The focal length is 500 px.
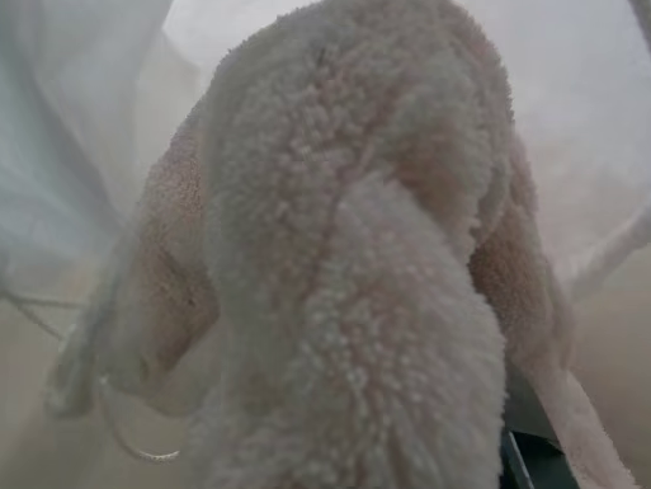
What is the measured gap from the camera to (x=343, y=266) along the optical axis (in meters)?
0.05

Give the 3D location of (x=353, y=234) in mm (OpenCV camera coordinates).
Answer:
(3, -1, 54)

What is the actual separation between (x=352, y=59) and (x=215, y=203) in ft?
0.08

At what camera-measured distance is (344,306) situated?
52mm

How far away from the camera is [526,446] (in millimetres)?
67

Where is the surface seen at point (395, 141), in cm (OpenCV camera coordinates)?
(0.8, -1.2, 5.8)

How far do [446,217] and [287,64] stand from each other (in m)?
0.03

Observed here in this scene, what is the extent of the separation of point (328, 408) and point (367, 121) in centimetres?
3.2

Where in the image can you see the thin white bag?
(37,146)

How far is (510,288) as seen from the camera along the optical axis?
0.285 feet

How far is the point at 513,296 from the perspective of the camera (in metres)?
0.09

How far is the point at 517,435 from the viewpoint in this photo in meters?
0.07

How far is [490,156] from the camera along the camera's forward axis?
0.207ft

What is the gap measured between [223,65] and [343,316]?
3.6 cm

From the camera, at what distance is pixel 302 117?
0.188ft

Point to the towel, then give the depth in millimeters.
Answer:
(340,262), 53 millimeters
